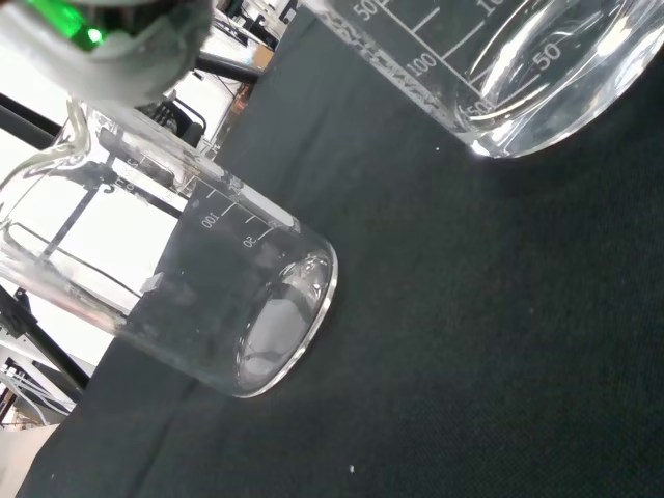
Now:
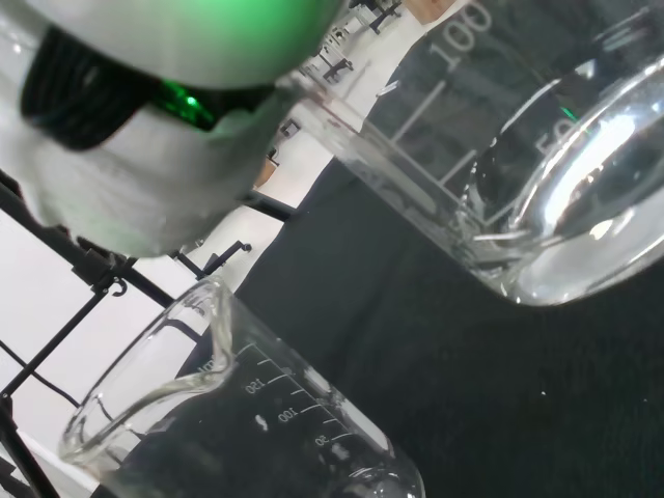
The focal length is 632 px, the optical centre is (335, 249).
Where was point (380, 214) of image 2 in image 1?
[332, 49]
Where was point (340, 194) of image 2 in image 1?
[300, 42]
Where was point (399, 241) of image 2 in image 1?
[347, 68]
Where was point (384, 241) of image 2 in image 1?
[334, 73]
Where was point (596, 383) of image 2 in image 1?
hidden
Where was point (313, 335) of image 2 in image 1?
[274, 176]
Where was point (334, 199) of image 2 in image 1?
[295, 49]
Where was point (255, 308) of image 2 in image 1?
[229, 170]
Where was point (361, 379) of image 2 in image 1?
[310, 200]
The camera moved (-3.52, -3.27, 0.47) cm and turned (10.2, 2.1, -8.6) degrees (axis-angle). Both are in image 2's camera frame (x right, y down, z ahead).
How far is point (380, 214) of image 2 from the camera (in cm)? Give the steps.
Same point in image 1: (332, 49)
Lens distortion: small
Without the rotation = (332, 49) rotated by (-10.2, -2.1, 8.6) degrees = (330, 167)
Parallax in x = 330 - 380 = -50 px
Pixels from centre = 330 - 335 = -5 px
Depth = (focal length × move right - pixels from centre × move ahead) / parallax = (632 × (-3.52) - (-5) × 0.47) / (-50) = (-2224.64 - (-2.35)) / (-50) = -2222.29 / (-50) = 44.4 cm
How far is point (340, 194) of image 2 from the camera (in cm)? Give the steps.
Same point in image 1: (300, 42)
Lens distortion: small
Without the rotation = (300, 42) rotated by (-10.2, -2.1, 8.6) degrees = (301, 156)
Parallax in x = 301 - 340 = -39 px
Pixels from centre = 301 - 335 = -34 px
Depth = (focal length × move right - pixels from centre × move ahead) / parallax = (632 × (-3.52) - (-34) × 0.47) / (-39) = (-2224.64 - (-15.98)) / (-39) = -2208.66 / (-39) = 56.6 cm
